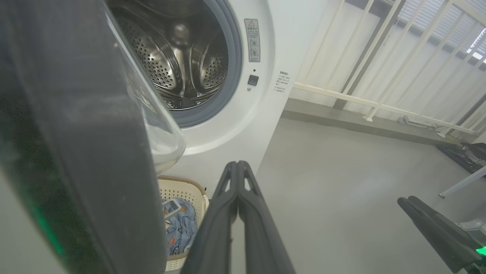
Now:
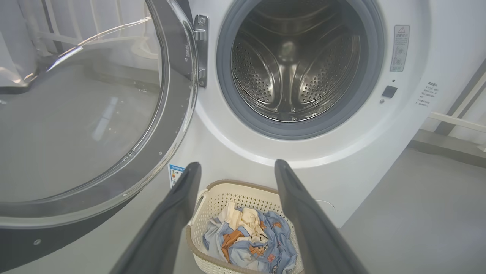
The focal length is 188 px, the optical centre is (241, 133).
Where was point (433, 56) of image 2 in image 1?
[279, 49]
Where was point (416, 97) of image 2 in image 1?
[273, 84]
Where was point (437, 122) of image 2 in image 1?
[334, 98]
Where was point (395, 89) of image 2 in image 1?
[257, 77]
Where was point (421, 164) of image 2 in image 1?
[320, 134]
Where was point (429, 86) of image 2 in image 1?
[282, 75]
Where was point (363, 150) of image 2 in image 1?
[242, 132]
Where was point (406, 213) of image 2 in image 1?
[302, 177]
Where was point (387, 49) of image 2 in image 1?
[243, 41]
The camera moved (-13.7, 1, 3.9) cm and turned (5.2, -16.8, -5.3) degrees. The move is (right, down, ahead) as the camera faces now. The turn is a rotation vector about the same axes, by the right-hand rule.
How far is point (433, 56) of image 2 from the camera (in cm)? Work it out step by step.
Same point in image 1: (279, 49)
Lens distortion: too large to triangulate
Depth by eye ≈ 31.2 cm
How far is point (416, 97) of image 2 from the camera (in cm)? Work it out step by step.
Same point in image 1: (273, 84)
Lens distortion: too large to triangulate
Depth by eye ≈ 34.9 cm
